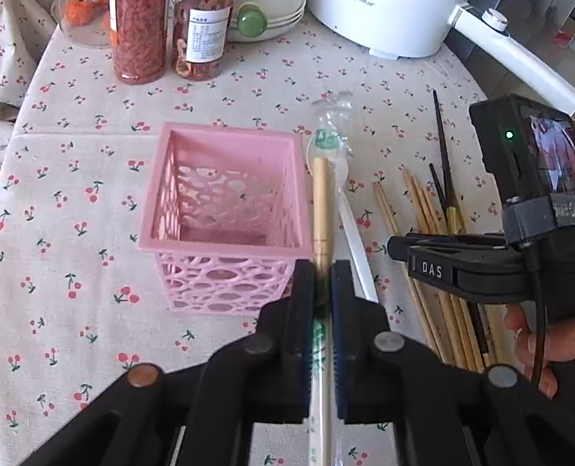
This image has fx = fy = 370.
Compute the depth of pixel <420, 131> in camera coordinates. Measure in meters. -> 0.377 m
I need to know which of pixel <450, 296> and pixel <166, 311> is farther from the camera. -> pixel <450, 296>
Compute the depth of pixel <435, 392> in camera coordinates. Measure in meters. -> 0.065 m
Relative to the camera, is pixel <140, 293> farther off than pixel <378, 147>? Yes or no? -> no
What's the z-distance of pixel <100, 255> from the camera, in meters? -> 0.240 m
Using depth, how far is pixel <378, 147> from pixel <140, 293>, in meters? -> 0.256 m
